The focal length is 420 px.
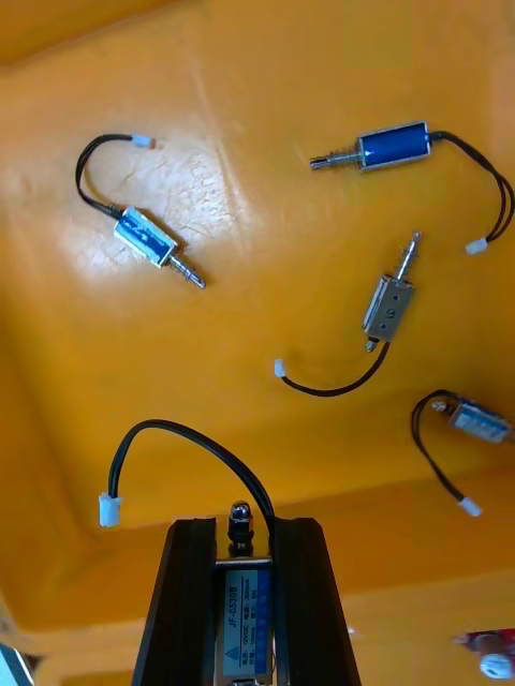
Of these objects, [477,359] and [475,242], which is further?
[477,359]

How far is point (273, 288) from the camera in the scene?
222 millimetres

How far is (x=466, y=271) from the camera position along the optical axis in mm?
210

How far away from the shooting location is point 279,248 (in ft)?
0.708

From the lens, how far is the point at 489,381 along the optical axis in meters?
0.223

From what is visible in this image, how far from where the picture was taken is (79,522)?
10.73 inches

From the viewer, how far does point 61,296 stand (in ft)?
0.770

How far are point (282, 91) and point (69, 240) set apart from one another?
13.3cm

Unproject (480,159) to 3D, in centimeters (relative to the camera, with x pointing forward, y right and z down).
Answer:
(19.4, 10.9, -8.1)

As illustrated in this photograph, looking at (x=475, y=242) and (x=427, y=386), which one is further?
(x=427, y=386)

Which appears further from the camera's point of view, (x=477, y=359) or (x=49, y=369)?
(x=49, y=369)

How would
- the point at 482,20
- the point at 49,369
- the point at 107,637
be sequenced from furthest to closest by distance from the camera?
the point at 49,369 → the point at 107,637 → the point at 482,20

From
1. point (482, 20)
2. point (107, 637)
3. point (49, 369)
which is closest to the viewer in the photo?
point (482, 20)

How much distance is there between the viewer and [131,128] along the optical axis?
0.208 meters

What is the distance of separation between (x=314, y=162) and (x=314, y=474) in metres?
0.171

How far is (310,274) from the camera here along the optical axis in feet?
0.715

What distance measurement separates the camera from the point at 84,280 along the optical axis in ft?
0.757

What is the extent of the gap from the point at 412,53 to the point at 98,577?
0.317m

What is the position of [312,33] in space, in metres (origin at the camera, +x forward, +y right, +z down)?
(0.190, 0.030, -0.136)

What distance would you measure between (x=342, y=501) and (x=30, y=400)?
0.642 ft

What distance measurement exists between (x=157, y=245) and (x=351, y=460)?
161 millimetres

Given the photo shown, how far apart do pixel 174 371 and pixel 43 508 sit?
116 mm

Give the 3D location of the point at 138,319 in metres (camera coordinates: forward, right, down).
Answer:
(0.234, -0.060, -0.007)
